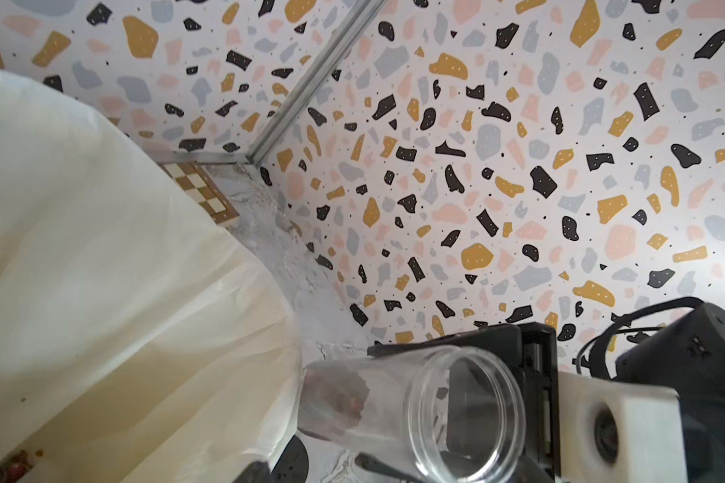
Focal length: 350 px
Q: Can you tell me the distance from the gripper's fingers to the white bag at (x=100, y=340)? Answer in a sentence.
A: The distance separating the white bag from the fingertips is 270 millimetres.
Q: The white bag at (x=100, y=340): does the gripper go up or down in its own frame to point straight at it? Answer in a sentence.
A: In the tool frame, pointing straight at the white bag at (x=100, y=340) requires the gripper to move down.
